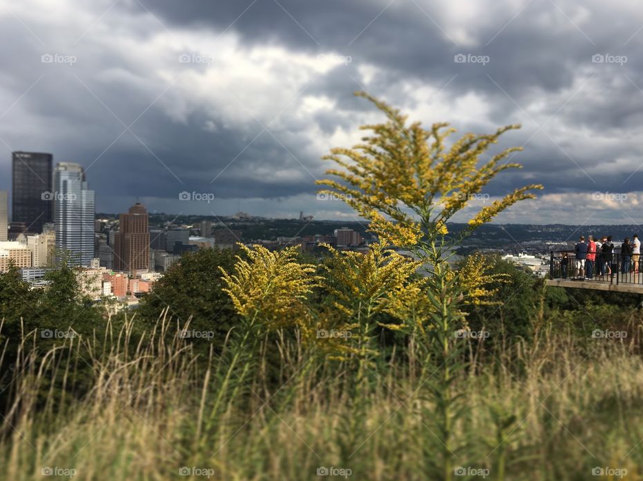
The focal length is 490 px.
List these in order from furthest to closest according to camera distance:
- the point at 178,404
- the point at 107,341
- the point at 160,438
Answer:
1. the point at 107,341
2. the point at 178,404
3. the point at 160,438

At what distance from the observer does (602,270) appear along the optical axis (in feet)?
66.2

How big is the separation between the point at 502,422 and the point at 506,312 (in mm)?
17463

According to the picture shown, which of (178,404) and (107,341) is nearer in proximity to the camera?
(178,404)

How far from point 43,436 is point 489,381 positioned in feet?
14.6

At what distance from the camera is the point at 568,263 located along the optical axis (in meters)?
22.2

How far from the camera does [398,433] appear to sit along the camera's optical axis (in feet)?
13.8

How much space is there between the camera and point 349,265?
329 inches

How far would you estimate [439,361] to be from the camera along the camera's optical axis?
5.23 m

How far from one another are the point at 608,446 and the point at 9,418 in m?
5.14

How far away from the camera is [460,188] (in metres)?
6.21

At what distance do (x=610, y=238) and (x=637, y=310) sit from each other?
7934 mm

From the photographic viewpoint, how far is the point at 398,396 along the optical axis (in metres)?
5.16

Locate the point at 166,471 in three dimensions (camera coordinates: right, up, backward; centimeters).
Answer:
(-123, -183, -388)

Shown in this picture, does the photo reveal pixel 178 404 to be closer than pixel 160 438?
No

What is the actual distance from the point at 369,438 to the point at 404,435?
1.03ft

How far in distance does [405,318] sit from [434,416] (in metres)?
2.71

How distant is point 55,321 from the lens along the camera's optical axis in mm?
17203

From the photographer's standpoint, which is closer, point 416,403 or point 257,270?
point 416,403

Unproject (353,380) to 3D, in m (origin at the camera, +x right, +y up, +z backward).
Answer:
(0.36, -1.56, -5.42)

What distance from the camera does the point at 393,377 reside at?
5.88 metres

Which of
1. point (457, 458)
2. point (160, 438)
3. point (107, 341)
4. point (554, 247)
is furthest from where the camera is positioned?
point (554, 247)

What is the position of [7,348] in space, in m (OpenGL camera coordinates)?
(-9.12, -3.14, -14.20)
